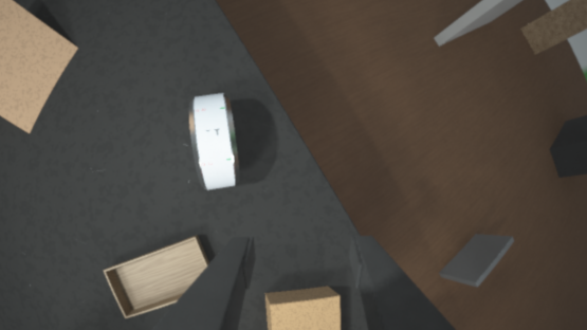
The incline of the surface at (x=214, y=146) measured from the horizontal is 17°.
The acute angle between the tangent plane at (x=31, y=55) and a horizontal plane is 37°.
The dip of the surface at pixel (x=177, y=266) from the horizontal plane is 0°.
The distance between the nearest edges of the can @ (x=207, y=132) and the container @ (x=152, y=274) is 4.9 centimeters.
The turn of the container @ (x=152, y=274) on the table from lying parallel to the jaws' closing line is 22°.
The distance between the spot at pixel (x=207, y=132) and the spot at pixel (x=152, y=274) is 16.9 centimeters.
